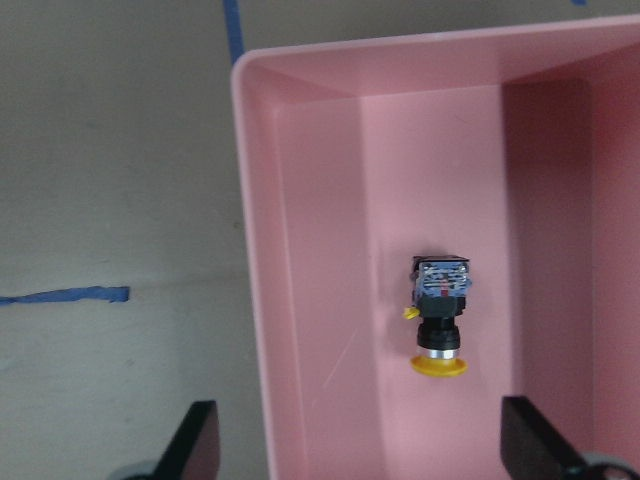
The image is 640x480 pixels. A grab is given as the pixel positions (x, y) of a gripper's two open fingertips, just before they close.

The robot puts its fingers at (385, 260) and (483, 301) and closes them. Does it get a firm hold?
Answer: Yes

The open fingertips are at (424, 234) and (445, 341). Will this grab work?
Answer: No

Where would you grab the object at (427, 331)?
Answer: [[385, 309], [472, 309]]

